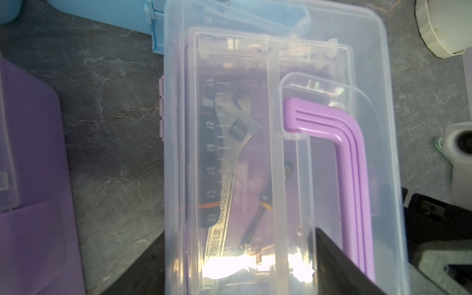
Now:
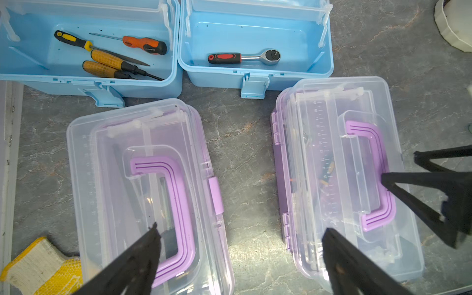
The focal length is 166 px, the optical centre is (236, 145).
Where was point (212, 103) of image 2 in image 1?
[93, 51]
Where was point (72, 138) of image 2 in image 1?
out of view
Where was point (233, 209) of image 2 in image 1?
[118, 253]
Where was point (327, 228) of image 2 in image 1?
moved
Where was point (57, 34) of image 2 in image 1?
out of view
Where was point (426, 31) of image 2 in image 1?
[407, 23]
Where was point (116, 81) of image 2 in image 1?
out of view
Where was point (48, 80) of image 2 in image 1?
out of view
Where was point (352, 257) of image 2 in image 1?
on the gripper
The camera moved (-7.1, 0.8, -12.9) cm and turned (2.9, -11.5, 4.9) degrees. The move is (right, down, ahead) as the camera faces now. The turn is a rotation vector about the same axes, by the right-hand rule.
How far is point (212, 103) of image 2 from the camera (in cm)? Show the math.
In image 1: (93, 51)
Lens distortion: small, but non-square pixels can throw off triangulation
Estimated depth ≈ 33.8 cm
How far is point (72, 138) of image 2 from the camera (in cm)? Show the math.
In image 1: out of view, so can't triangulate
Estimated depth ≈ 18.8 cm
